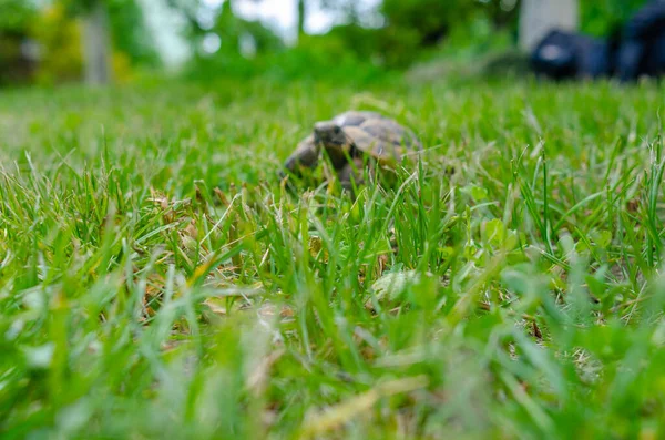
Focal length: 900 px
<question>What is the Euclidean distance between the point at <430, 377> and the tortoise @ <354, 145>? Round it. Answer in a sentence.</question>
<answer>Taking depth into account, the point at <430, 377> and the tortoise @ <354, 145> are 0.41 metres apart.</answer>
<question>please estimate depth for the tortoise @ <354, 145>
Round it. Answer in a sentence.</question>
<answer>The range from the camera to the tortoise @ <354, 145> is 0.95 metres.</answer>
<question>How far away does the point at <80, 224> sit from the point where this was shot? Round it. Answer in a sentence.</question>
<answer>Looking through the camera, the point at <80, 224> is about 0.76 metres away.</answer>
